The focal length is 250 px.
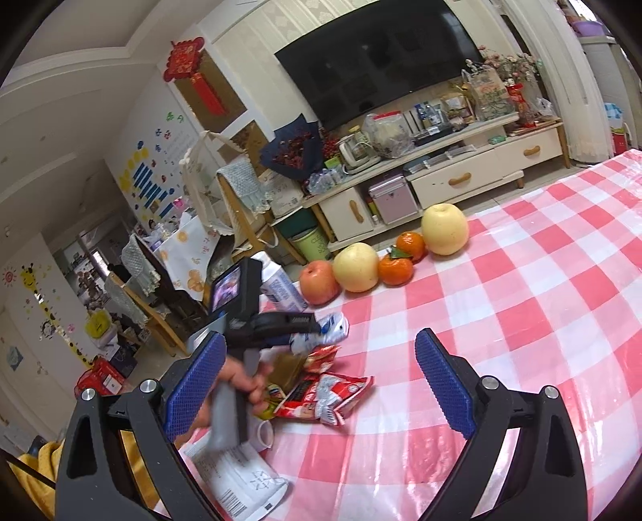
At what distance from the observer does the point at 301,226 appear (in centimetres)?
164.7

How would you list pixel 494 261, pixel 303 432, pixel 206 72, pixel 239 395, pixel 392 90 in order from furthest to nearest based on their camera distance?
1. pixel 206 72
2. pixel 392 90
3. pixel 494 261
4. pixel 303 432
5. pixel 239 395

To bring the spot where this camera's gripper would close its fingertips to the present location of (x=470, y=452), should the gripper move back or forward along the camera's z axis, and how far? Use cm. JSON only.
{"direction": "back", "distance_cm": 8.9}

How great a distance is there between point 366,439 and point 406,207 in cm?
128.9

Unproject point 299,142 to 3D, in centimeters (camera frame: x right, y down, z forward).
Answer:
(-14.5, -76.5, 140.3)

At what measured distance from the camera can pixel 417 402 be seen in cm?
20.3

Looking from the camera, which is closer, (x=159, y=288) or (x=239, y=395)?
(x=239, y=395)

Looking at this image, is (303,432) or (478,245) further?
(478,245)

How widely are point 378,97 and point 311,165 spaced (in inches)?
24.50

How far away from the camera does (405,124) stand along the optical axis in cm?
112.7

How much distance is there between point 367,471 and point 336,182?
1.376m

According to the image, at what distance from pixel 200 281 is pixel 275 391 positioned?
1308mm

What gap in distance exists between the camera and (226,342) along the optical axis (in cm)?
21.4

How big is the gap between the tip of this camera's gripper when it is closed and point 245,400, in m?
0.154

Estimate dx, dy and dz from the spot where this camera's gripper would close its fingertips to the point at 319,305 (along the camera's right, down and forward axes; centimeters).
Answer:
(-0.8, 3.8, 32.2)

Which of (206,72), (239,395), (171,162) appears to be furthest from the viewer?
(171,162)

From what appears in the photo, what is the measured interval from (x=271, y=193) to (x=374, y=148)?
765 millimetres

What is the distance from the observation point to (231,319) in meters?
0.224

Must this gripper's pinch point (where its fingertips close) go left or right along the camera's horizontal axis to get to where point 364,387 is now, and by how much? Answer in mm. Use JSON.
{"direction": "right", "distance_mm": 42}

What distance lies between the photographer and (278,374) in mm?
323

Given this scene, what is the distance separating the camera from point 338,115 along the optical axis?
1.370 m

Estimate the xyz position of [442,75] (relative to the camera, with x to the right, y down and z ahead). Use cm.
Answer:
(73.9, -117.3, 105.2)

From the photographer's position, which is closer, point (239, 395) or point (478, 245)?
point (239, 395)

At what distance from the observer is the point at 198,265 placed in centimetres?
139.2

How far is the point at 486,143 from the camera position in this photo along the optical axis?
1.053 metres

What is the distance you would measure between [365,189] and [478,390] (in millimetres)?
1438

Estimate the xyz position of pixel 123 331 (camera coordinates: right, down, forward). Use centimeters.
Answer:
(-278.9, 92.5, 252.9)
